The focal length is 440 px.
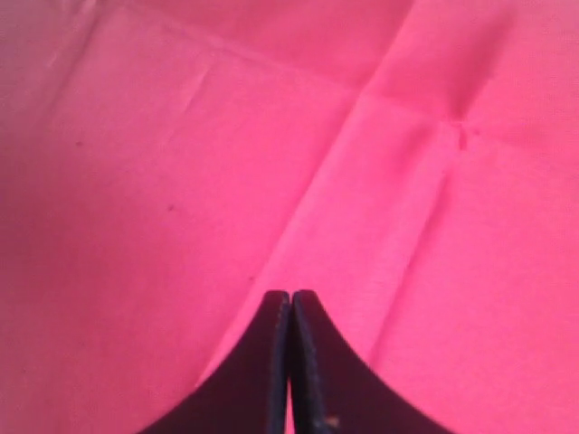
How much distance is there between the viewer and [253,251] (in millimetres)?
199

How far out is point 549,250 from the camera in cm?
18.7

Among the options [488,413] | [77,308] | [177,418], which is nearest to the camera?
[177,418]

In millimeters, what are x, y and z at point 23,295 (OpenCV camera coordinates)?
(-120, 43, 203)

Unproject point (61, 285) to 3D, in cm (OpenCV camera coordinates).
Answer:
(-10.2, 3.9, 20.3)

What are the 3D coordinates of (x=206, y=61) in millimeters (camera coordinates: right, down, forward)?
(-42, -71, 230)

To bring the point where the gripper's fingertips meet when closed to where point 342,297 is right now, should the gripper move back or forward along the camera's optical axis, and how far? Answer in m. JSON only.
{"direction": "forward", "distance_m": 0.069}

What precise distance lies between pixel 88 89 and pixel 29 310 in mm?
112

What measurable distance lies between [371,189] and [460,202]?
39mm

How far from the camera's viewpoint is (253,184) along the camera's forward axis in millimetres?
208

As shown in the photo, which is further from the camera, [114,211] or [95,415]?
[114,211]

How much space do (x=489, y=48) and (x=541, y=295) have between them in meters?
0.12

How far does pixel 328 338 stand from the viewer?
90 millimetres

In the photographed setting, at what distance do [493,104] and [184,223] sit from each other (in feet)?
0.51

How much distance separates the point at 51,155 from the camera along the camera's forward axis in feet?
0.73

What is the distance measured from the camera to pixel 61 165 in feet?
0.72

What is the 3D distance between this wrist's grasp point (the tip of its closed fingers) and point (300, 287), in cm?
7.2

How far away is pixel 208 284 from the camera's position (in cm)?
19.7

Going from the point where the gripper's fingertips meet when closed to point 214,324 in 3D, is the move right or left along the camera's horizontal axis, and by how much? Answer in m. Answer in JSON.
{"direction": "left", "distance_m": 0.033}

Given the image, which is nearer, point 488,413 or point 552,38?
point 488,413

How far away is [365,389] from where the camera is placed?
2.88 inches

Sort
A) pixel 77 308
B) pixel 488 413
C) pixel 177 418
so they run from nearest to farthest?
pixel 177 418 < pixel 488 413 < pixel 77 308

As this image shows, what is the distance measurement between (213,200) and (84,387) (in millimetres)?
95

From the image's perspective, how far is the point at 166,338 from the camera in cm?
19.1

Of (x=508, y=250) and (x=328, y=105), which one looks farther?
(x=328, y=105)

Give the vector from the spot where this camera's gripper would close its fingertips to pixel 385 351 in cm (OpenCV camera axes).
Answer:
(3.8, 2.8, 6.2)

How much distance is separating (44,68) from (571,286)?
27.1 centimetres
